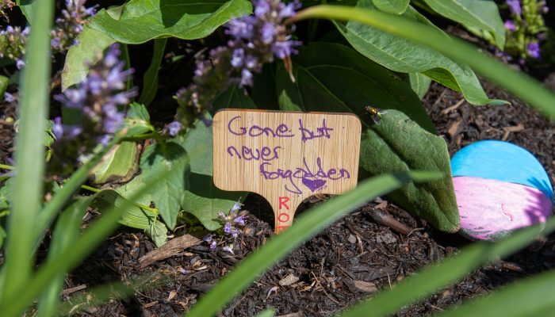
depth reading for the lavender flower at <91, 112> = 0.285m.
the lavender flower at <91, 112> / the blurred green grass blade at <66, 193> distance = 0.030m.
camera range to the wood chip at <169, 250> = 0.409m.
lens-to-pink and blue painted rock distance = 0.415m.
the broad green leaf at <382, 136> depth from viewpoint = 0.424m.
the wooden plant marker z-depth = 0.399m.
